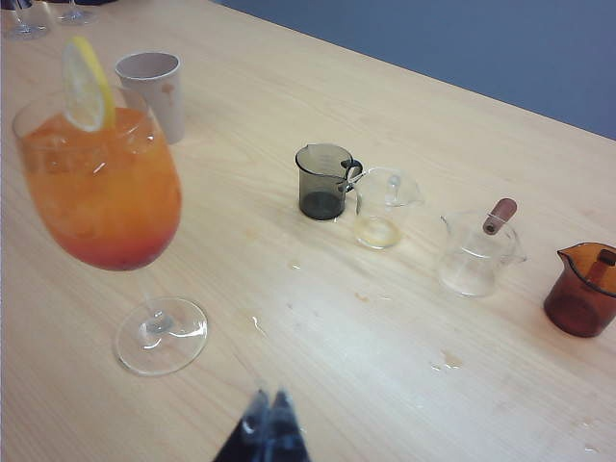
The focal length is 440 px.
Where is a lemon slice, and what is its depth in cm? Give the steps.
Pixel: (90, 108)
Opposite edges: (86, 39), (91, 131)
Apparent size = √((91 − 86)² + (131 − 39)²) = 92 px
Real size ≈ 4.6 cm
Depth = focal length × real size ÷ apparent size = 440 × 4.6 ÷ 92 = 22.0 cm
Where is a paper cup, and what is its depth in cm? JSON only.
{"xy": [150, 72], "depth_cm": 54.2}
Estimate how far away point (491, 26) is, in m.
0.642
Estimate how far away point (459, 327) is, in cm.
37.7
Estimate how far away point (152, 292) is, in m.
0.391
